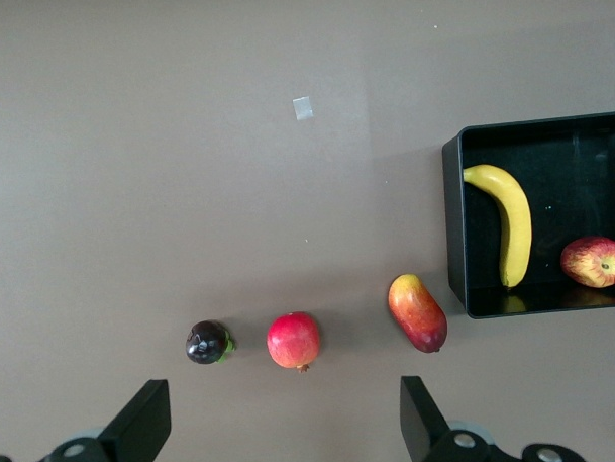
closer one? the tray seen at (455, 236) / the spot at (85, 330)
The tray seen at (455, 236).
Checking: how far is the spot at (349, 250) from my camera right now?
59.0 centimeters.
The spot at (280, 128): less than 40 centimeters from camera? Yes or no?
No.
